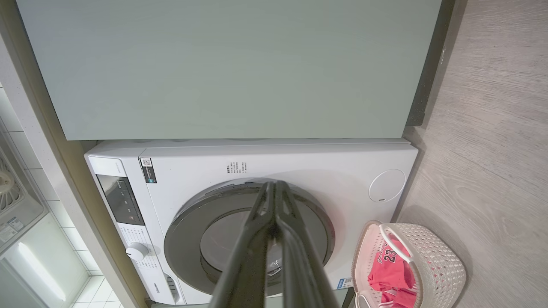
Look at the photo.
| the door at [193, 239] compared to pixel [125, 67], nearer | pixel [125, 67] |
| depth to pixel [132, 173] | 50 cm |
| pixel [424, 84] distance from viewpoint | 50 cm |
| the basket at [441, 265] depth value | 45 cm |
